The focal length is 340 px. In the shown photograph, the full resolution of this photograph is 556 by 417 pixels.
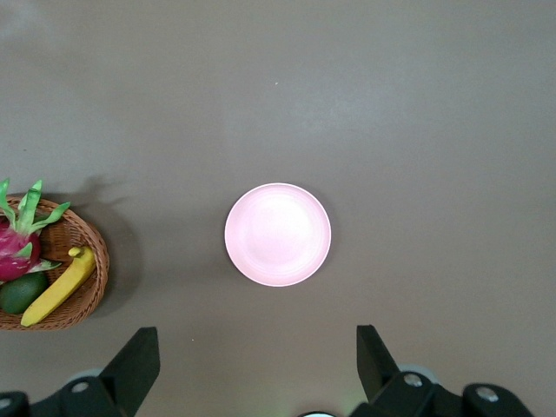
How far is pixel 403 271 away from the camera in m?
0.66

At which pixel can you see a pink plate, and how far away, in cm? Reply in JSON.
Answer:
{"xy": [278, 234], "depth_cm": 63.9}

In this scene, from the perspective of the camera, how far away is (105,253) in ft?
2.01

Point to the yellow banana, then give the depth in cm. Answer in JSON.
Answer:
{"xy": [60, 287], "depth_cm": 60.1}

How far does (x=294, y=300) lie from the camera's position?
66.9cm

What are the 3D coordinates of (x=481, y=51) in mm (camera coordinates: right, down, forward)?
(358, -281, 592)

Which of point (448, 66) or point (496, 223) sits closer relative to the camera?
point (448, 66)

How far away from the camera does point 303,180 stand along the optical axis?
0.63 meters

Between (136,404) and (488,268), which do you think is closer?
(136,404)

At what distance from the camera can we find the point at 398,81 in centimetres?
60.0

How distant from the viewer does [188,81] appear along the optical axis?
1.973 ft

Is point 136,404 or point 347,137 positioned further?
point 347,137

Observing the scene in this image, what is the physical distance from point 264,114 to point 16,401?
565 millimetres

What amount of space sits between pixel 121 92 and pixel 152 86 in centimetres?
5.9

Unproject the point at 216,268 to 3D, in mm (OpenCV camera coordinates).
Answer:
(-124, 114, 659)

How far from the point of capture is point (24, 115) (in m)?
0.61

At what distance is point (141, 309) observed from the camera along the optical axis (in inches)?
26.53

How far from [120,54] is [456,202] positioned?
67.6 cm

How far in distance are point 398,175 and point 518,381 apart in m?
0.51
